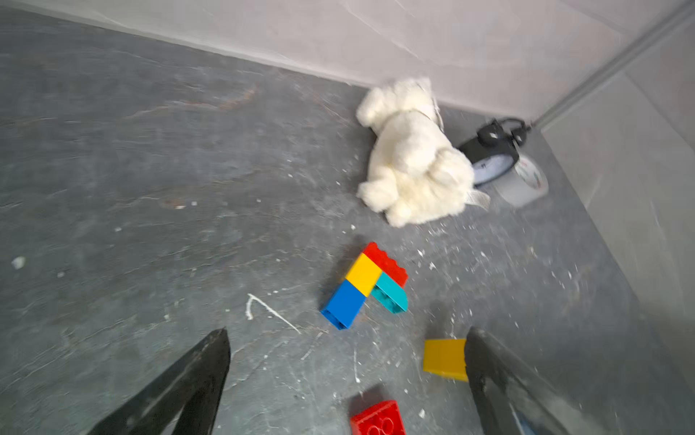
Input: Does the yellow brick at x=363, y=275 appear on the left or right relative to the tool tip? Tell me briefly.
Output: From what I can see, right.
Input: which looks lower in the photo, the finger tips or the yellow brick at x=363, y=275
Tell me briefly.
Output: In the photo, the finger tips appear lower than the yellow brick at x=363, y=275.
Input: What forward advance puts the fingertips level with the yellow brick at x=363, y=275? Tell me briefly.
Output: 162 millimetres along the approach axis.
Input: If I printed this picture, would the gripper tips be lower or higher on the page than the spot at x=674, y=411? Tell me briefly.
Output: In the picture, the gripper tips appear higher than the spot at x=674, y=411.
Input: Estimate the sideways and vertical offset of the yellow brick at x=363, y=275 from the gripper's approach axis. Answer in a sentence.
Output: You'd move 20 millimetres to the right and 110 millimetres down.
